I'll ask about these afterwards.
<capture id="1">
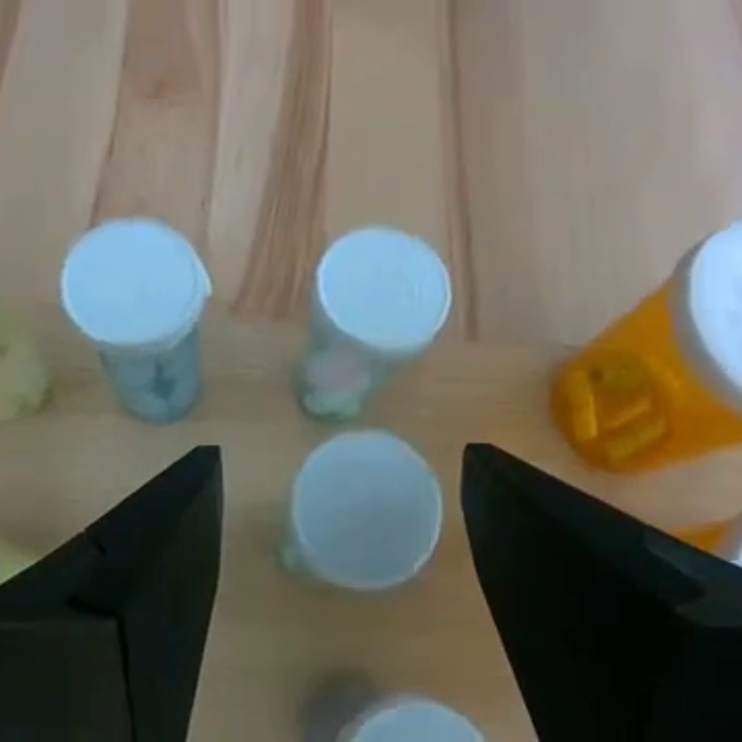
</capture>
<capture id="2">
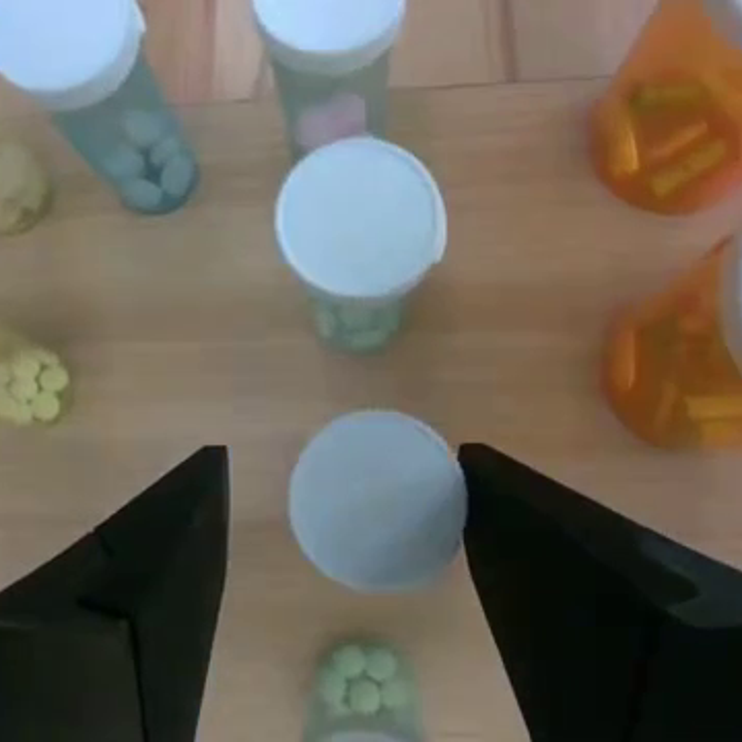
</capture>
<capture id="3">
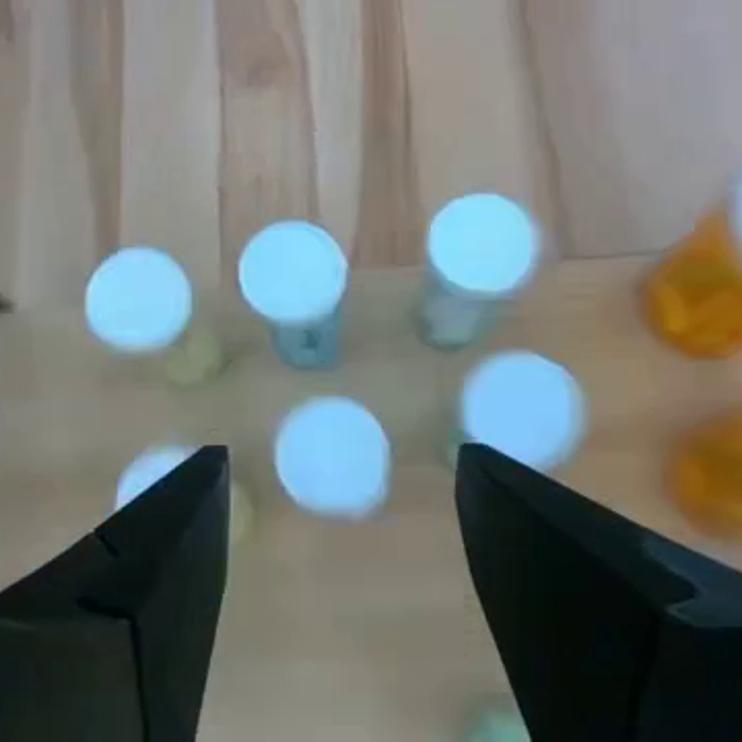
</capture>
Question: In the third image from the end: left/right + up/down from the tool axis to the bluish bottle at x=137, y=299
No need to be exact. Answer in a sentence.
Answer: Correction is 4 centimeters to the left and 2 centimeters up.

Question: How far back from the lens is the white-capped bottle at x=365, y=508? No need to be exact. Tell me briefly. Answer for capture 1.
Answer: 11 centimeters, roughly.

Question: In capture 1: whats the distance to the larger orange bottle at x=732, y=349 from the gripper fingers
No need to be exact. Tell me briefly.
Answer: 8 centimeters from the fingertips.

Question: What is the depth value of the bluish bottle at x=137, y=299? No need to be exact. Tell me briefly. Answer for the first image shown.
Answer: 12 centimeters, roughly.

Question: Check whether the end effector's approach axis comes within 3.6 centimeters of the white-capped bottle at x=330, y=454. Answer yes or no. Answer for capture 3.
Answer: yes

